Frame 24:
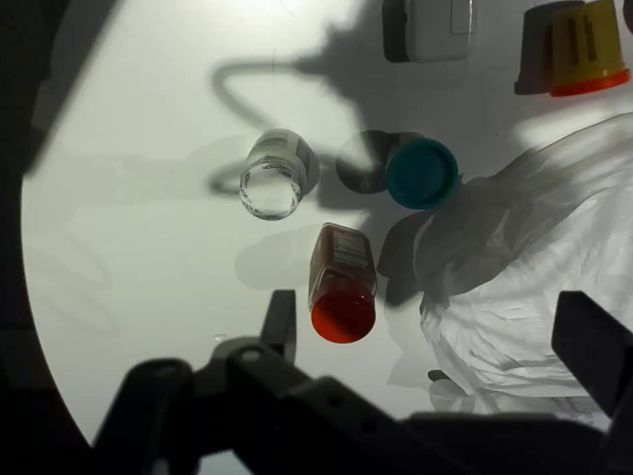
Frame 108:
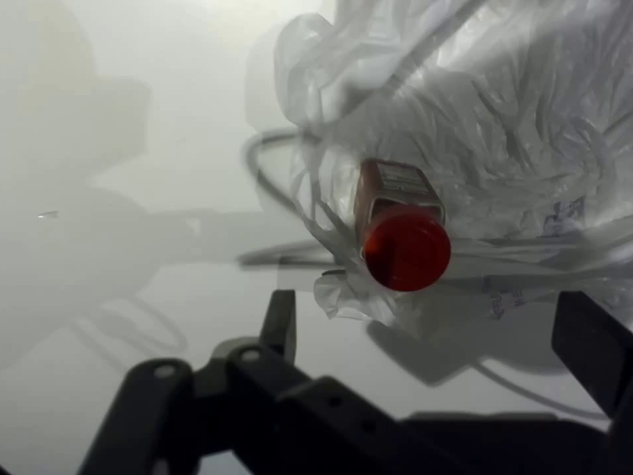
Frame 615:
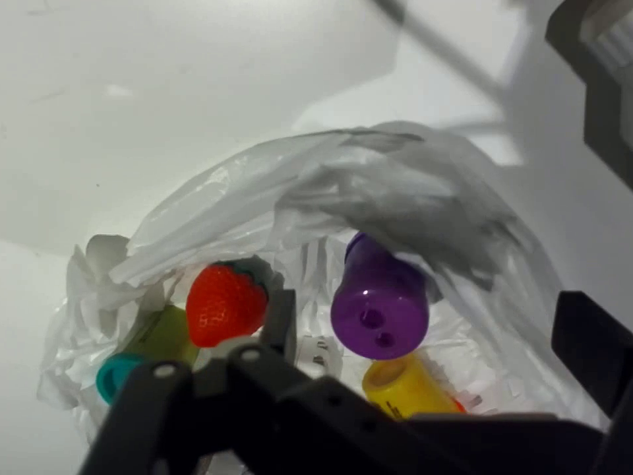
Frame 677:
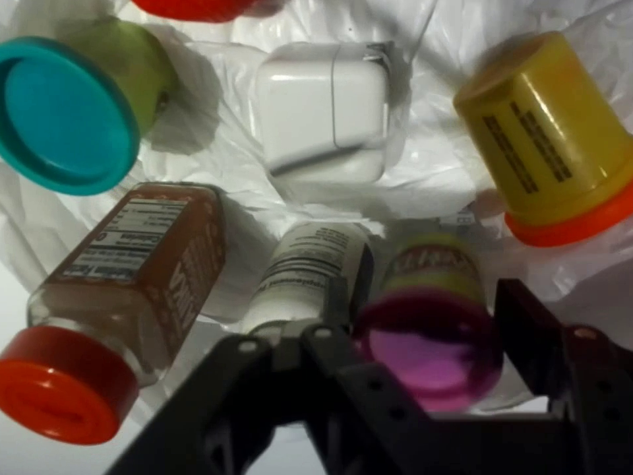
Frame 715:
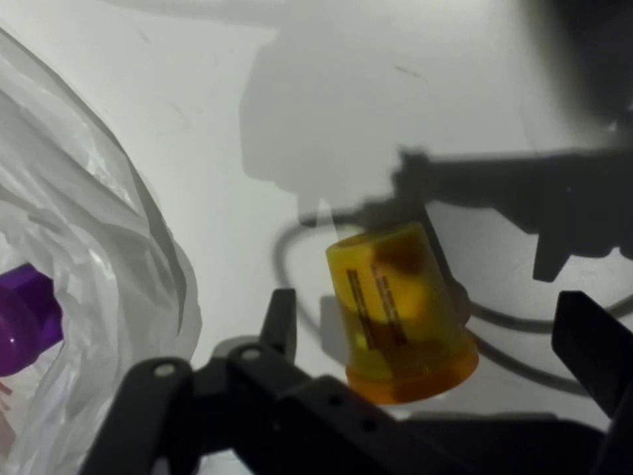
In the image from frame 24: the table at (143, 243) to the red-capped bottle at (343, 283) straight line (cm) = 21
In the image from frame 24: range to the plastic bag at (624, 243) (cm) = 41
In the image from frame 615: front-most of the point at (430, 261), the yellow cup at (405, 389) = point at (430, 261)
